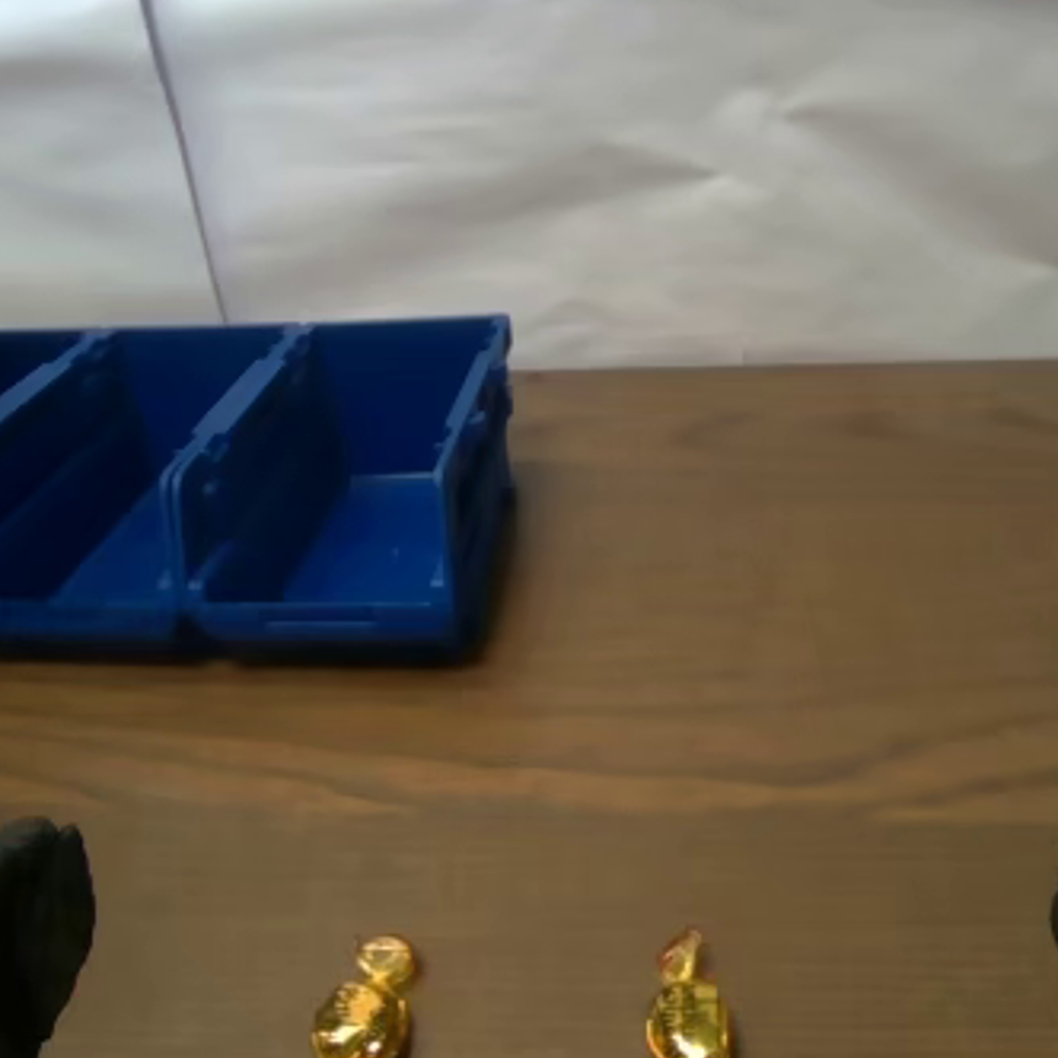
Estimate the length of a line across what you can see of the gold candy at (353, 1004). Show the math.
Real size ≈ 2.2 cm
Endpoints: (322, 1001), (411, 1010)
Apparent size = √((411 − 322)² + (1010 − 1001)²) = 89 px
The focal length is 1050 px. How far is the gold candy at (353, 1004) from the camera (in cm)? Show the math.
Distance = focal length × real size / apparent size = 1050 × 2.2 / 89 = 26.0 cm
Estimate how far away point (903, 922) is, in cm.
28.0
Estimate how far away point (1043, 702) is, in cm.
34.9
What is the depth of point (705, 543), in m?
0.45
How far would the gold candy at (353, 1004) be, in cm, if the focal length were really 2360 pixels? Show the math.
Distance = focal length × real size / apparent size = 2360 × 2.2 / 89 = 58.3 cm
